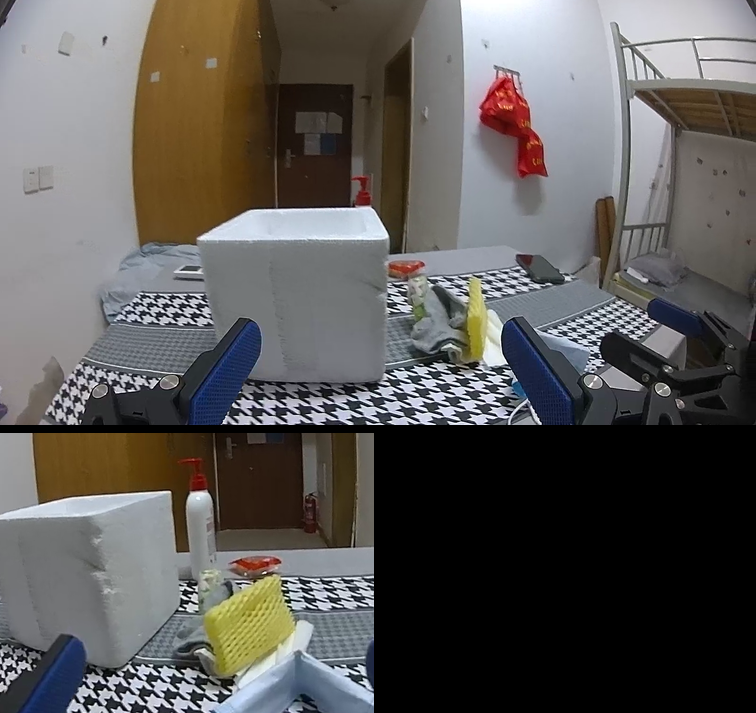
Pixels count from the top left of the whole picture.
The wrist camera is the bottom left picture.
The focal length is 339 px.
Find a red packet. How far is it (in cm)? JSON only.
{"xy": [257, 565], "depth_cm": 55.7}
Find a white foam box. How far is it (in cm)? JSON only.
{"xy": [84, 576], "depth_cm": 29.5}
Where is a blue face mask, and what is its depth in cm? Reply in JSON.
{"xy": [273, 692], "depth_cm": 23.9}
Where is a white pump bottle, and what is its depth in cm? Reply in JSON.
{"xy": [199, 530], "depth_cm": 53.8}
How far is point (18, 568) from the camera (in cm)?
31.7
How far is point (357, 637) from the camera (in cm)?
35.4
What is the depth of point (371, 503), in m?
1.837
